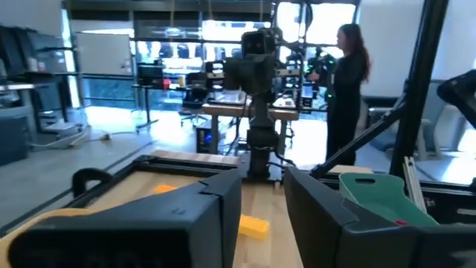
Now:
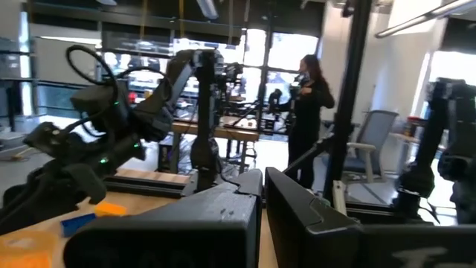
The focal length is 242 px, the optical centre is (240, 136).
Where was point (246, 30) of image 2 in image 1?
[276, 5]
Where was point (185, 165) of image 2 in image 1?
[223, 148]
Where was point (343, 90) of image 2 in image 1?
[416, 54]
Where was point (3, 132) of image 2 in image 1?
[58, 123]
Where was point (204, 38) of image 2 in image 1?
[234, 17]
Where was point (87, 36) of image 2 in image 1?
[120, 26]
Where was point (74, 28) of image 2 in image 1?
[109, 20]
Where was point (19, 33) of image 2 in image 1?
[62, 29]
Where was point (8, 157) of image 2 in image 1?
[64, 145]
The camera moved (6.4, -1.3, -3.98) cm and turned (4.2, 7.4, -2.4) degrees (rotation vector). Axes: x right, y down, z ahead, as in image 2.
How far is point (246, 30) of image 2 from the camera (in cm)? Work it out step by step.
Same point in image 1: (276, 5)
Lens distortion: small
Without the rotation = (276, 5) rotated by (-4.2, -7.4, 2.4) degrees = (249, 29)
Disparity in x = 249 - 246 = 3 px, too small to triangulate
Estimated depth ≈ 422.9 cm
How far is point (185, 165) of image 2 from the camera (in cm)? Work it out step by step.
Same point in image 1: (223, 148)
Lens distortion: small
Without the rotation = (223, 148) rotated by (-4.2, -7.4, 2.4) degrees = (190, 165)
Disparity in x = 190 - 185 = 5 px, too small to triangulate
Estimated depth ≈ 238.7 cm
